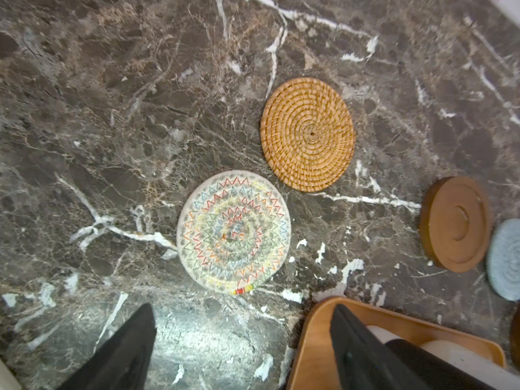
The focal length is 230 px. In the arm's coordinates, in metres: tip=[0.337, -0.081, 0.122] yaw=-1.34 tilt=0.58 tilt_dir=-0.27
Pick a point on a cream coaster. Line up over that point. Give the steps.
Cream coaster: pixel (234, 230)
Where the gripper would land: (205, 254)
Error right in the image ~ 0.026 m
Error up in the image ~ 0.018 m
Image right, in the arm's axes = (cos(yaw), sin(yaw)) = (cos(-1.34), sin(-1.34)) = (0.229, -0.973)
Image up, in the arm's axes = (-sin(yaw), cos(yaw)) = (0.973, 0.229)
Move = error right * image right + error up * image up = 0.026 * (0.229, -0.973) + 0.018 * (0.973, 0.229) = (0.023, -0.021) m
Goal = tip + move = (0.337, -0.081) + (0.023, -0.021) = (0.360, -0.102) m
Distance to move = sqrt(0.023**2 + (-0.021)**2) = 0.031 m
Lined up already (within 0.02 m)? 0.031 >= 0.02, so no
